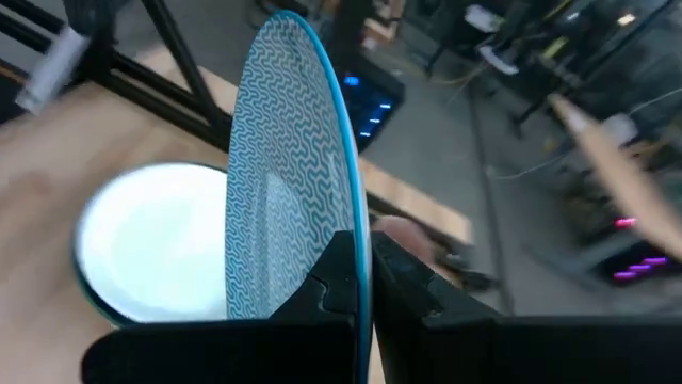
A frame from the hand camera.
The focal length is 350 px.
Tell me the distance from the camera to point 131,57. (in feet) Number only.
=> 2.0
In terms of distance from the camera, does point 153,249 exceed point 589,212? Answer yes or no.
=> No.
Find the distance between point 471,197 and the camera. (in feet) Number only.
=> 9.0
